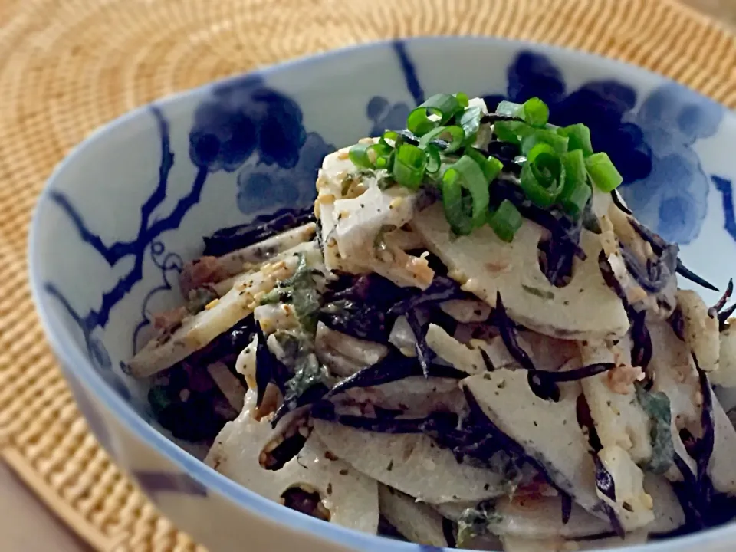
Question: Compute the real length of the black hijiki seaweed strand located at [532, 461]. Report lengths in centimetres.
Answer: Approx. 3.9 centimetres.

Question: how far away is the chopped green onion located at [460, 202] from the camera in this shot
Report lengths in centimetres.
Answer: Approx. 21.8 centimetres.

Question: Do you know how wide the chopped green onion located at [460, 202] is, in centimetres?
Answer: Approx. 0.8 centimetres.

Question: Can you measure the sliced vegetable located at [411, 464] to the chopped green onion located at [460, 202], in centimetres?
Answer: Approx. 4.8 centimetres.

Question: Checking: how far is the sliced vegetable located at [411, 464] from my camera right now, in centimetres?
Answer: Approx. 22.1 centimetres.

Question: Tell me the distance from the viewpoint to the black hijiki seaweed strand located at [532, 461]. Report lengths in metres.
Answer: Approx. 0.216 metres.

